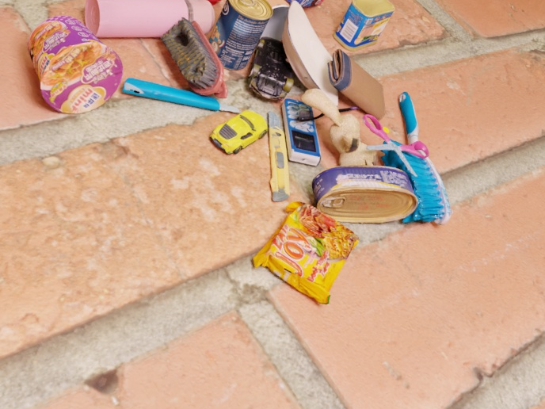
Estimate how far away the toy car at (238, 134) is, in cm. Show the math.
Opposite edges: (215, 145), (262, 116)
Physical span across the view ≈ 8.0 cm
Apparent span = √((262 − 215)² + (145 − 116)²) = 55 px
Focal length ≈ 730 px
Depth = focal length × physical span / apparent span = 730 × 8.0 / 55 = 106.2 cm
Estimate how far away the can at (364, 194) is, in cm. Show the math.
Opposite edges: (313, 195), (416, 196)
Physical span across the view ≈ 14.5 cm
Apparent span = √((416 − 313)² + (196 − 195)²) = 103 px
Depth = focal length × physical span / apparent span = 730 × 14.5 / 103 = 102.8 cm
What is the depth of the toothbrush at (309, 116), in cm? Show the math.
Opposite edges: (298, 111), (357, 110)
Physical span across the view ≈ 9.6 cm
Apparent span = √((357 − 298)² + (111 − 110)²) = 59 px
Depth = focal length × physical span / apparent span = 730 × 9.6 / 59 = 118.8 cm
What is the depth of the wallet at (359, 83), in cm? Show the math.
Opposite edges: (328, 63), (384, 113)
Physical span across the view ≈ 12.7 cm
Apparent span = √((384 − 328)² + (113 − 63)²) = 75 px
Depth = focal length × physical span / apparent span = 730 × 12.7 / 75 = 123.6 cm
